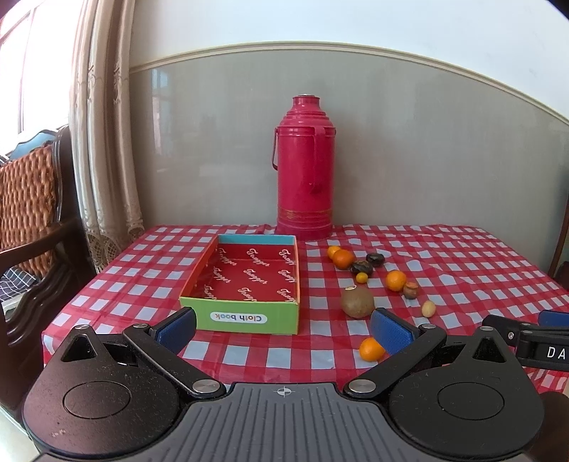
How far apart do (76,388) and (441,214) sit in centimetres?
93.6

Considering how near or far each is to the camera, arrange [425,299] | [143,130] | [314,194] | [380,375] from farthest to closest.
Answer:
[143,130] → [314,194] → [425,299] → [380,375]

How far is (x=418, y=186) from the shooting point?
0.74 metres

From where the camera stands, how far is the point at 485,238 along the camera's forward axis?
66.2 centimetres

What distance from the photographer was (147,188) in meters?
0.78

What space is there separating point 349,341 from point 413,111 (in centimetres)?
68.8

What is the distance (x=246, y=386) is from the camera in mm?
61

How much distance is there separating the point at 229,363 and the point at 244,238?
0.29 metres

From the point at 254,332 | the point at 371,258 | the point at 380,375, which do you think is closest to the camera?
the point at 380,375

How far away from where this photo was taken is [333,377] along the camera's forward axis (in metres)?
0.29

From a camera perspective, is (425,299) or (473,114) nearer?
(425,299)

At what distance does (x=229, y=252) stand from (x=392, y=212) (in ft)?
1.71

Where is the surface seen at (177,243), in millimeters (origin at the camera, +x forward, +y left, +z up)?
(645, 270, 5)

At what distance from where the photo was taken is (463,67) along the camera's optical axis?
567mm

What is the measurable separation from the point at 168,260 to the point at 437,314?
21.83 inches

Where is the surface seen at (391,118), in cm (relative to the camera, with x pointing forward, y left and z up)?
(66.8, -31.6, 37.4)

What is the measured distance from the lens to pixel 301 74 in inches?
25.05

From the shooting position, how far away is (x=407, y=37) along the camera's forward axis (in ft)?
1.83

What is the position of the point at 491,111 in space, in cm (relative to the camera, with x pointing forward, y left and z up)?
(61.0, -71.6, 46.3)

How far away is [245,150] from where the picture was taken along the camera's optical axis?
72.8 cm

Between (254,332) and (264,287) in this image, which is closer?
(254,332)

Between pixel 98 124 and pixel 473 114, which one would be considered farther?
pixel 473 114

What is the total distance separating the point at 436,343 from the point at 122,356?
114 mm
